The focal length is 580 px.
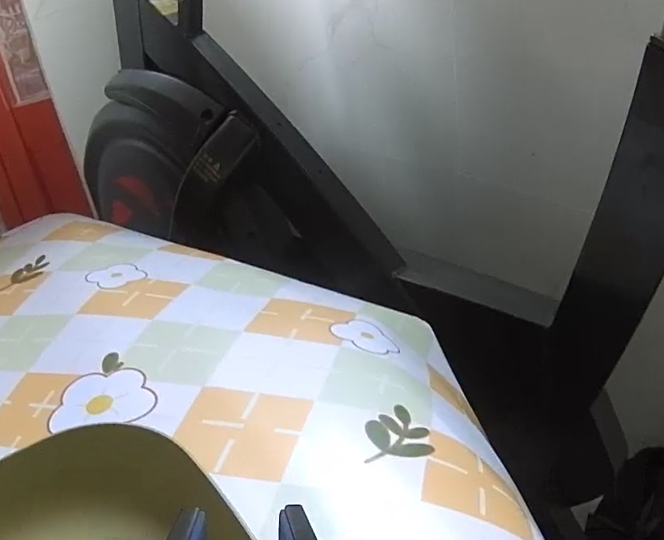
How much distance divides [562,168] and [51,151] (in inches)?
23.74

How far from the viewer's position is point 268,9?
0.878 metres

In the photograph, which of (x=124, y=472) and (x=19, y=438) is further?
(x=19, y=438)

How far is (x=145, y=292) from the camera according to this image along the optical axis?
0.370 meters

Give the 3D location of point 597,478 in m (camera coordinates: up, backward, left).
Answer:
(-0.180, -0.488, -0.255)

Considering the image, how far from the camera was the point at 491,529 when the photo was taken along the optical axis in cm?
20.8

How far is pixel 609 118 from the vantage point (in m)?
0.612

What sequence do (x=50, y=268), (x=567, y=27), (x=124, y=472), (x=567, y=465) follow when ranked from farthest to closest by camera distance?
(x=567, y=27) > (x=567, y=465) > (x=50, y=268) > (x=124, y=472)

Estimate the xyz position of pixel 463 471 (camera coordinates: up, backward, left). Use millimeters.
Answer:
(-84, -240, -59)

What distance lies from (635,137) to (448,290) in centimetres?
24.0

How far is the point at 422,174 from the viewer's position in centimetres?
83.5

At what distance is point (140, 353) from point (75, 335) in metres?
0.054

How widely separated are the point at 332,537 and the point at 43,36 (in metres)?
0.970

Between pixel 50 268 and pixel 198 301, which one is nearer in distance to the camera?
pixel 198 301

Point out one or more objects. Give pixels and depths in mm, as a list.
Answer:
- flower-checked tablecloth [238, 335]: 324 mm

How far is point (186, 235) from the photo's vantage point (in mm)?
674

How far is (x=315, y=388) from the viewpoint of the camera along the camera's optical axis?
281 mm

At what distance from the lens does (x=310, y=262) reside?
0.618 m
